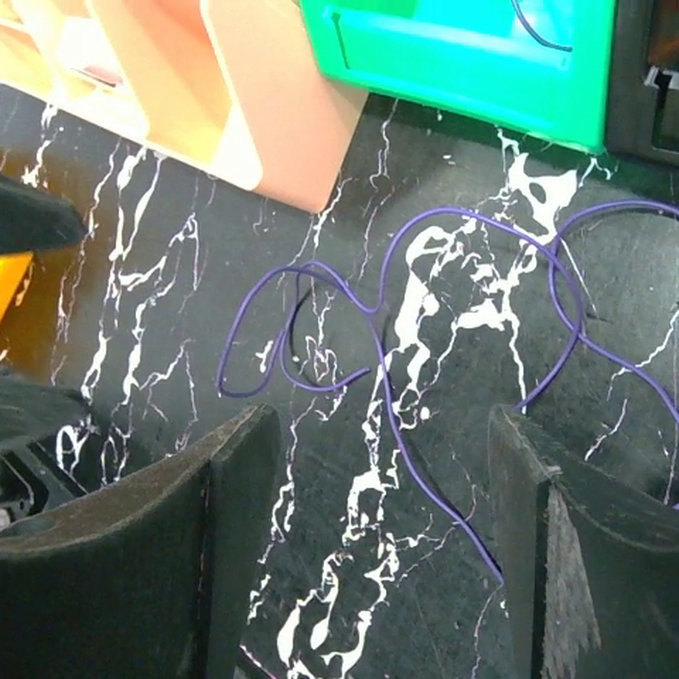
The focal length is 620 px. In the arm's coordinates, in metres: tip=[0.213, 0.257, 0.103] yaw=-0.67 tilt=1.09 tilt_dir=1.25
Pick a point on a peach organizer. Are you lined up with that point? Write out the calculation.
Peach organizer: at (187, 74)
Spot straight below the gripper: (521, 416)
Offset right in the picture ≈ -0.144 m
Offset up in the picture ≈ 0.160 m
Picture right, in the arm's axes = (cos(yaw), sin(yaw)) = (cos(-0.67), sin(-0.67)) = (0.784, -0.621)
Picture up, in the arm's axes = (-sin(yaw), cos(yaw)) = (0.621, 0.784)
Move = offset right * picture right + offset up * picture up = -0.144 * (0.784, -0.621) + 0.160 * (0.621, 0.784) = (-0.014, 0.215) m
Target = tip + move = (0.213, 0.257) + (-0.014, 0.215) = (0.199, 0.472) m
Length of the move = sqrt((-0.014)^2 + 0.215^2) = 0.215 m
Lined up (within 0.02 m)? 0.215 >= 0.02, so no
